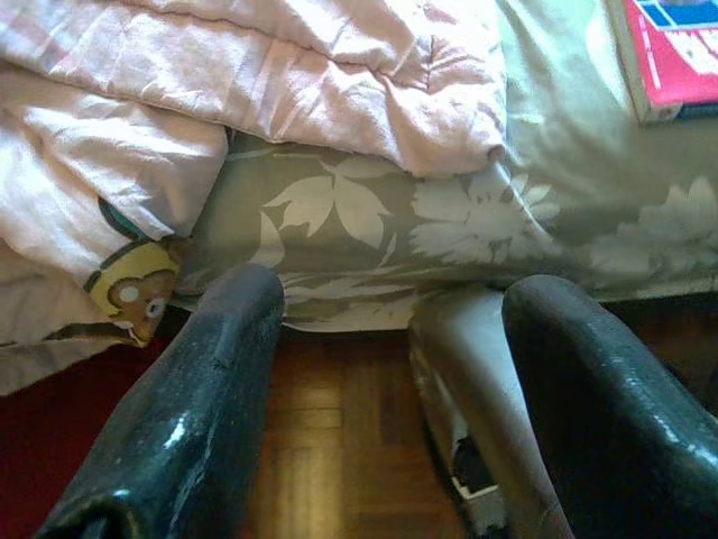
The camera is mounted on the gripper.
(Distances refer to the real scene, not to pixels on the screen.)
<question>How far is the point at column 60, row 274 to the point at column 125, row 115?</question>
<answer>Somewhere around 9.0 cm.</answer>
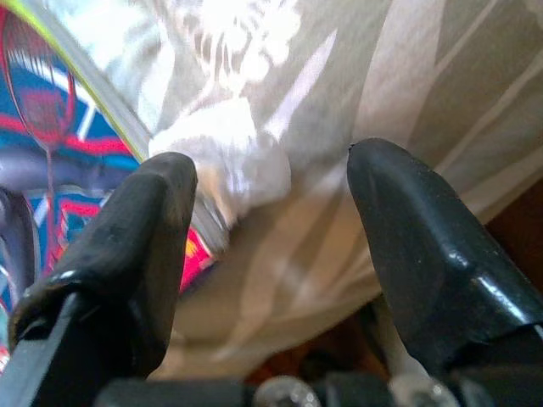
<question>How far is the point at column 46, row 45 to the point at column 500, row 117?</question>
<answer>Somewhere around 16.1 cm.</answer>
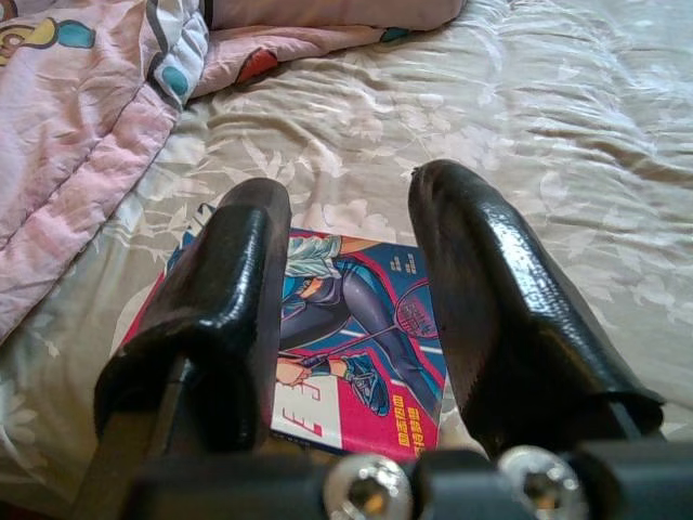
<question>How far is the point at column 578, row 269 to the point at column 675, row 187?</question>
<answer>Somewhere around 15.0 cm.</answer>
